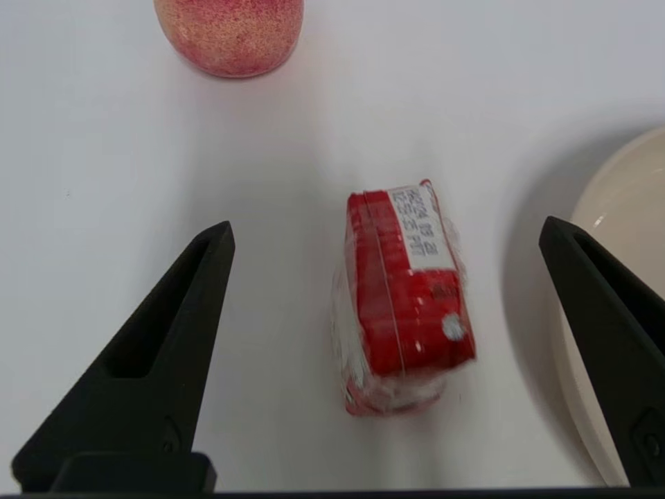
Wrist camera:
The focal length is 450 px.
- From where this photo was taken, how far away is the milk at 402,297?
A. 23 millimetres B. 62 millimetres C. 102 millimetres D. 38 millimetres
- C
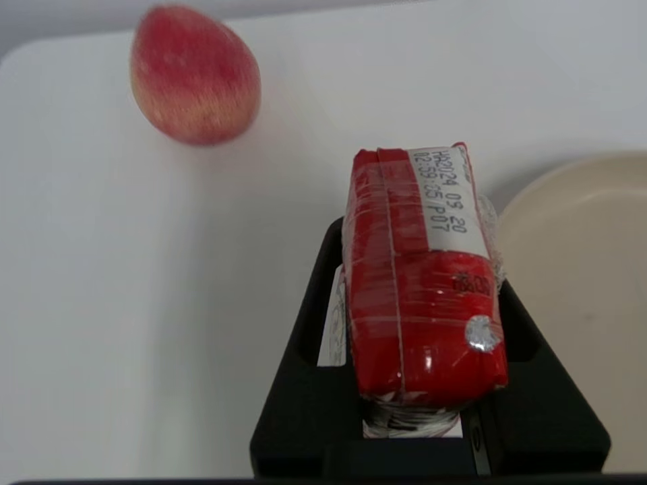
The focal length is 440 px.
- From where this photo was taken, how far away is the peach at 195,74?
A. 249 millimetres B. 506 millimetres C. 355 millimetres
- A
